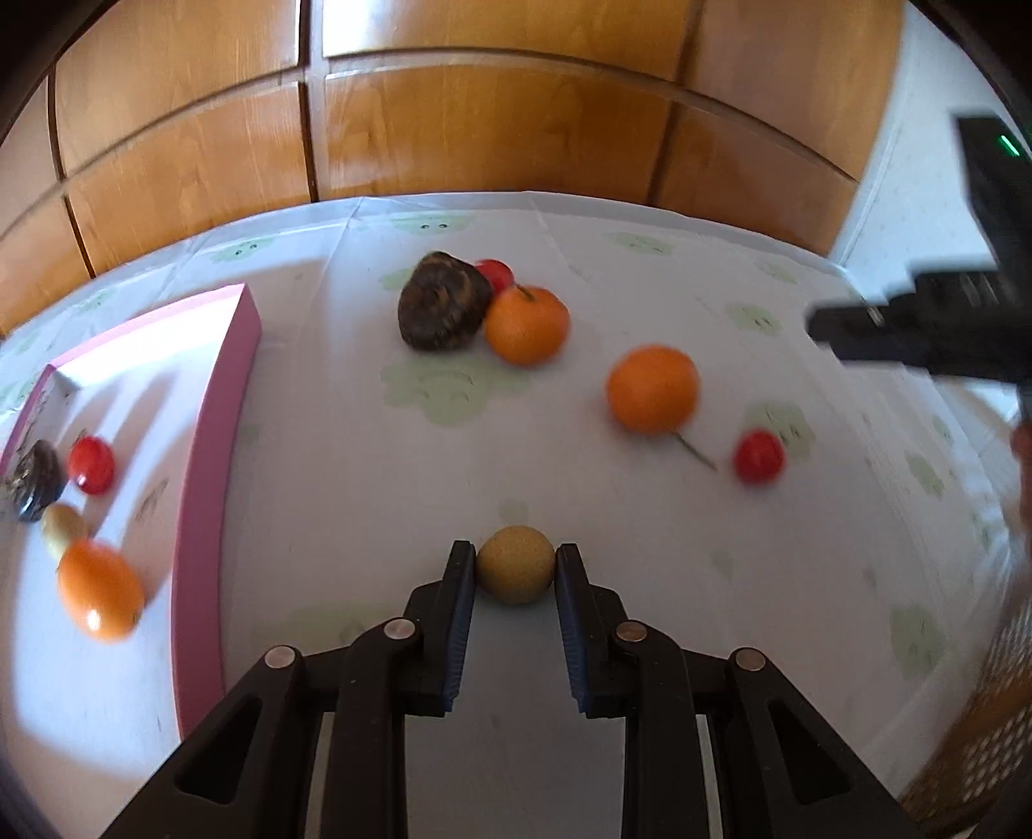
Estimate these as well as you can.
For a product photo, which of the dark wrinkled fruit at 446,298 or the small tan round fruit at 517,557 would fit in the smaller light tent? Answer: the small tan round fruit
With a close-up lens at one fixed working distance, which of the dark wrinkled fruit at 446,298 or the small tan round fruit at 517,557 would take less scanning to image completely? Answer: the small tan round fruit
If a point cloud filter discards everything beyond a cutoff distance, which of the small tan round fruit at 517,557 or the dark wrinkled fruit at 446,298 could survive while the other is cut? Answer: the small tan round fruit
Camera's view: is rightward or leftward the way to push the small tan round fruit at 517,557 so it ends up touching the red tomato at 761,452? Answer: rightward
Which side of the small tan round fruit at 517,557 would I tap, right or left as seen in the image, to move it farther from the red tomato at 761,452? Answer: right
If you set aside whichever of the dark wrinkled fruit at 446,298 and the small tan round fruit at 517,557 is farther from the camera, is the small tan round fruit at 517,557 what remains? Answer: yes
